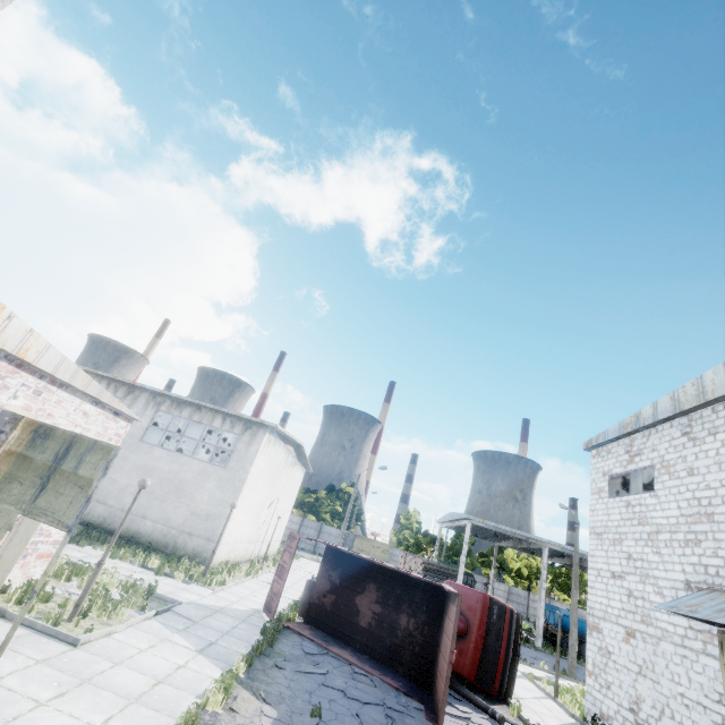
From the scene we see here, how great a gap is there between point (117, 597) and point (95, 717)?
577cm

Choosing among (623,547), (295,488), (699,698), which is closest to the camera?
(699,698)

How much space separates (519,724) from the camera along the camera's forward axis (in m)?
11.6

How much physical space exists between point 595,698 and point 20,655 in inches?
731

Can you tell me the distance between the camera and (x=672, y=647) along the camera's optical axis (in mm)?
11414

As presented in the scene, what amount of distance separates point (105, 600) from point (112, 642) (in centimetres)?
170

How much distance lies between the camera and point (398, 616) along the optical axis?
43.1ft

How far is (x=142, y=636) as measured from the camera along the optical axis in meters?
9.23

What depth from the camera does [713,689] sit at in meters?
9.91

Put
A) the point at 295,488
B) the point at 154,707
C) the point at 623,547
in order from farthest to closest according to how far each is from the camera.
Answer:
the point at 295,488 → the point at 623,547 → the point at 154,707

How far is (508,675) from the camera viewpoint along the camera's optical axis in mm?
13742

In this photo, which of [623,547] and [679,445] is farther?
[623,547]

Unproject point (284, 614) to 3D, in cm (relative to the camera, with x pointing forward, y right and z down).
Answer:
(1412, -302, 982)

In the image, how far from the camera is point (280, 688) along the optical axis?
8.88 meters

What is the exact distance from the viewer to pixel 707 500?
37.9 feet

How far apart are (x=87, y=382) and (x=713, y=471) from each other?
18.9 m

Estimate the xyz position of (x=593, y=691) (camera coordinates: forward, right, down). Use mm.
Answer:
(14211, 9037, 12901)

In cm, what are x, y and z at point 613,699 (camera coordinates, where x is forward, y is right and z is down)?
(1313, 909, 1221)

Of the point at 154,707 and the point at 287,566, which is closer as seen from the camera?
the point at 154,707

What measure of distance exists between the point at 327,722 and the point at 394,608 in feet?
18.8

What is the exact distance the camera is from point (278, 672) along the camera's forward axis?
9711 millimetres

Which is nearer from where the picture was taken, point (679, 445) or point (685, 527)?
point (685, 527)

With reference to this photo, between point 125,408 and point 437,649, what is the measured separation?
12.7 meters
